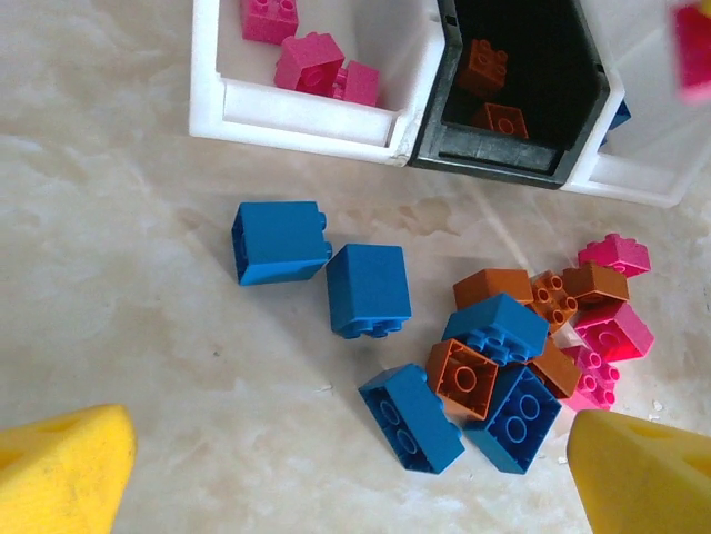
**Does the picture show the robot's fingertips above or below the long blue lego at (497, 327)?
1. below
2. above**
1.

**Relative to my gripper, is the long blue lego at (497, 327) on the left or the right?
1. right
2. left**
1.

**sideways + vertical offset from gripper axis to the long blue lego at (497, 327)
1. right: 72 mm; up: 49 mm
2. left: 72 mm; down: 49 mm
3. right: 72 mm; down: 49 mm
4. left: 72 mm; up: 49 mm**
3.

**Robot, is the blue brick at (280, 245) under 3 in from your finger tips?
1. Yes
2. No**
2.

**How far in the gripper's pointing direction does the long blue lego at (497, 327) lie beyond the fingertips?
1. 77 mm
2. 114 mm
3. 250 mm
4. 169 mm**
2.

